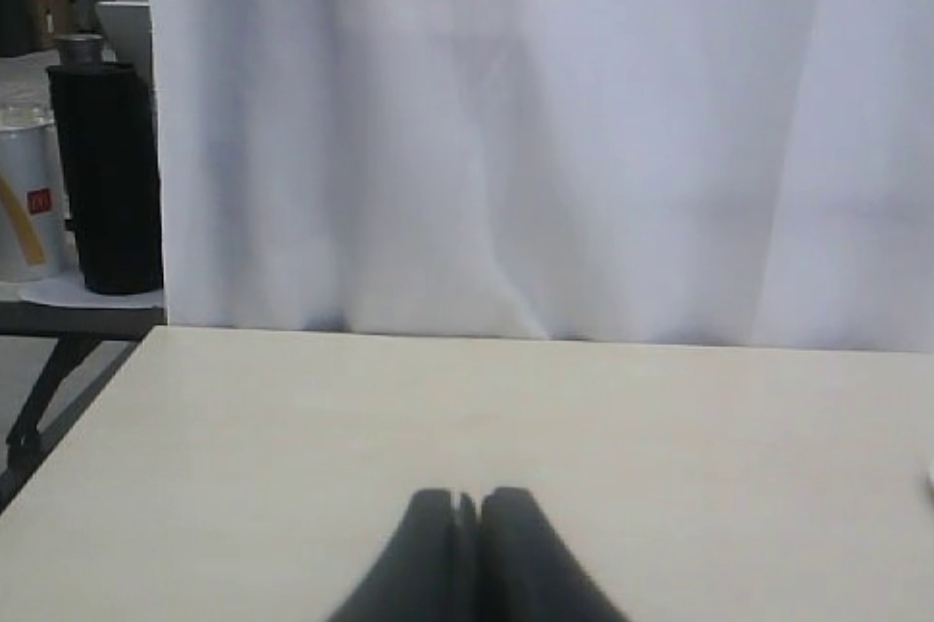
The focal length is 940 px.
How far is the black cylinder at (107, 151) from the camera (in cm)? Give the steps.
Real span ≈ 18.0 cm
Endpoints: (95, 65), (128, 294)
Apparent span = √((128 − 95)² + (294 − 65)²) = 231 px
Distance = focal length × real span / apparent span = 940 × 18.0 / 231 = 73.2 cm
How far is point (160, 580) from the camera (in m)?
0.437
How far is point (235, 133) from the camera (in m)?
0.610
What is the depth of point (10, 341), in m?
0.792
